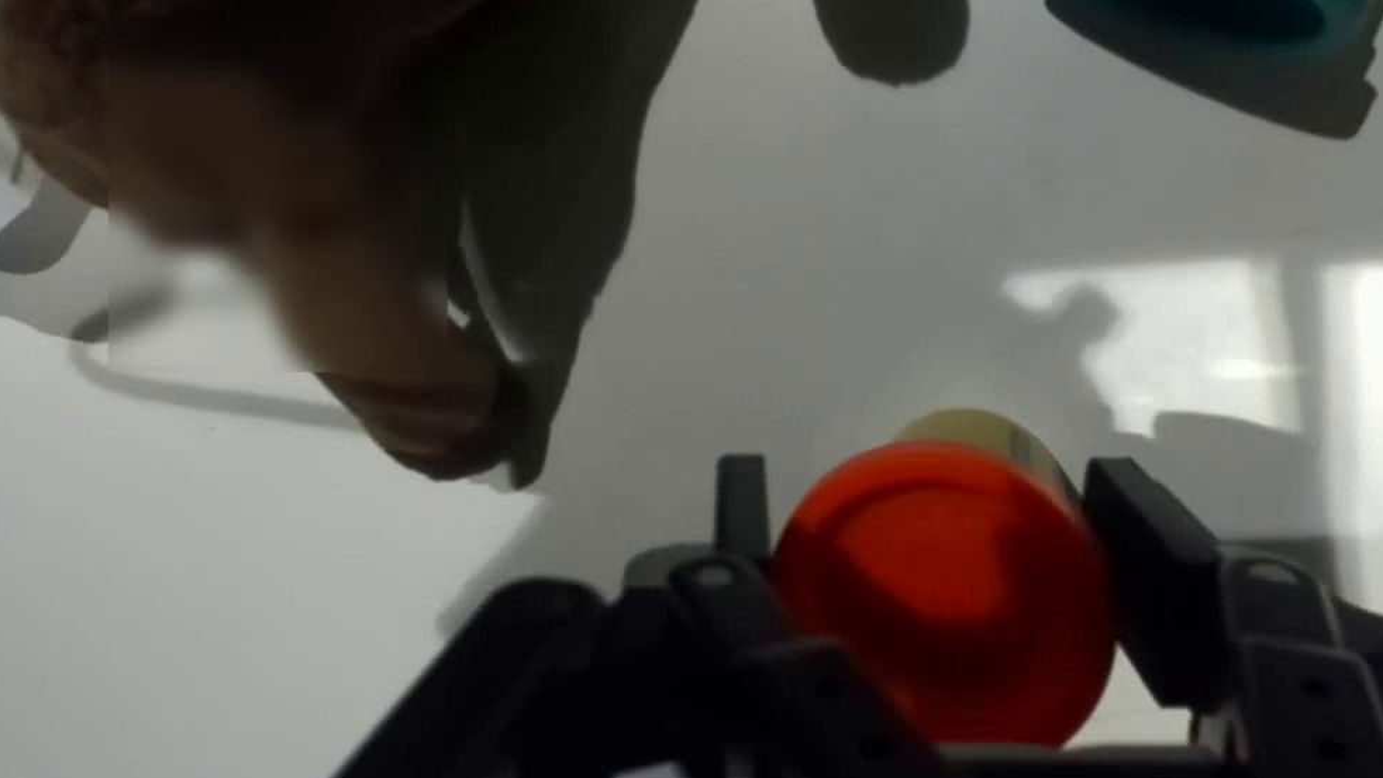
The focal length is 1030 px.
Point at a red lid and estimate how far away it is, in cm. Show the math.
Position in the image: (940, 563)
Opposite edges: (832, 472), (1094, 704)
Size in the image = sqrt((1094 - 832)^2 + (704 - 472)^2) = 350 px
True size: about 4.7 cm
Distance from the camera = focal length * true size / size in the image = 1030 * 4.7 / 350 = 13.8 cm
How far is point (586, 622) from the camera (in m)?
0.115
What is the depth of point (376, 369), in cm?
18.2
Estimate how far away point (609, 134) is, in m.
0.211
